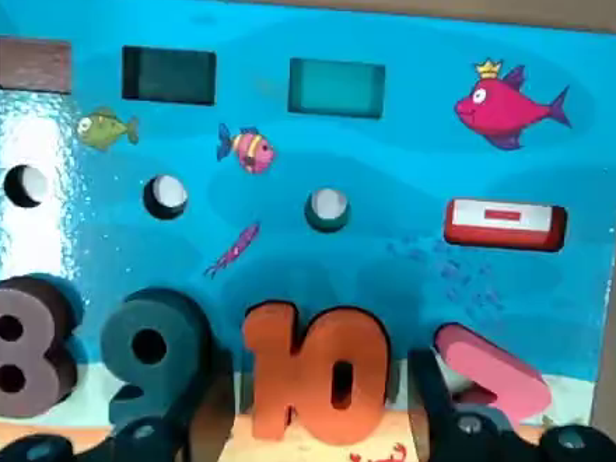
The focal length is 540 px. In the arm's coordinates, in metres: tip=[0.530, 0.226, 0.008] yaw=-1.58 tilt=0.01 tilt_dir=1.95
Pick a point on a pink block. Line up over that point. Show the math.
Pink block: pixel (517, 389)
Going straight down, the gripper lands at: (323, 371)
Gap right in the picture: about 0.055 m
Gap up in the picture: about -0.003 m
Picture right, in the arm's axes = (cos(yaw), sin(yaw)) = (cos(-1.58), sin(-1.58)) = (-0.009, -1.000)
Picture up, in the arm's axes = (-sin(yaw), cos(yaw)) = (1.000, -0.009)
Move = gap right * picture right + gap up * picture up = 0.055 * (-0.009, -1.000) + (-0.003) * (1.000, -0.009) = (-0.003, -0.055) m
New position = tip + move = (0.530, 0.226) + (-0.003, -0.055) = (0.527, 0.171) m
Distance to move = sqrt((-0.003)^2 + (-0.055)^2) = 0.055 m
Lined up before moving (within 0.02 m)? 0.055 >= 0.02, so no
